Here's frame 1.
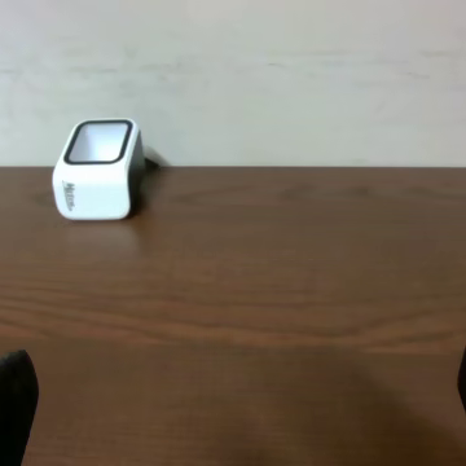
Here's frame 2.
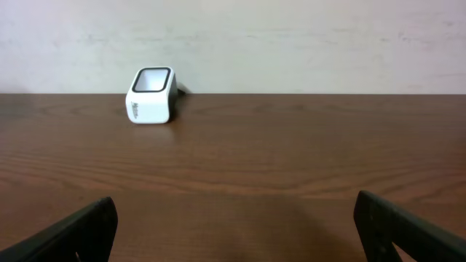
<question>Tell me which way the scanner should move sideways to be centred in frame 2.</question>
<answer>right</answer>
